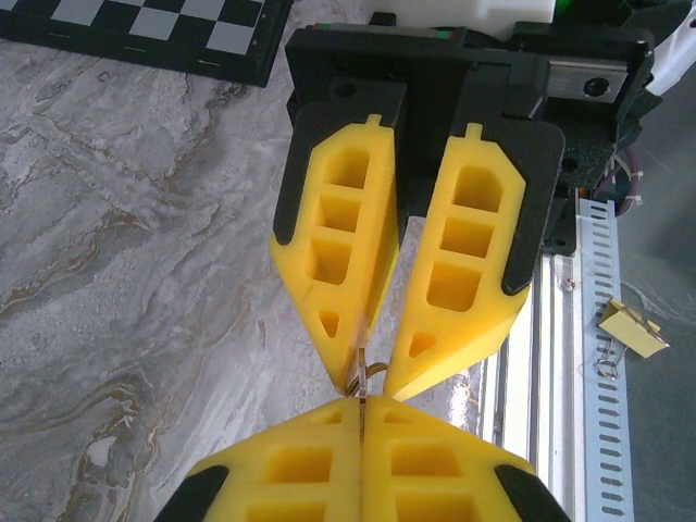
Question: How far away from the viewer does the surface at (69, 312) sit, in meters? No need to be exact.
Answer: 0.36 m.

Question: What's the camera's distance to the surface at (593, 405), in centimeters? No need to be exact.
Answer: 37 cm.

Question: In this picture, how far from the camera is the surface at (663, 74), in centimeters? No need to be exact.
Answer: 30 cm.

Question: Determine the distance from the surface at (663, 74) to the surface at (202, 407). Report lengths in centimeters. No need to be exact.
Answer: 43 cm.

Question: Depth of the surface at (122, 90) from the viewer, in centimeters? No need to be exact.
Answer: 45 cm.

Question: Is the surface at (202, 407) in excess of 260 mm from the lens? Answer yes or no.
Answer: Yes.

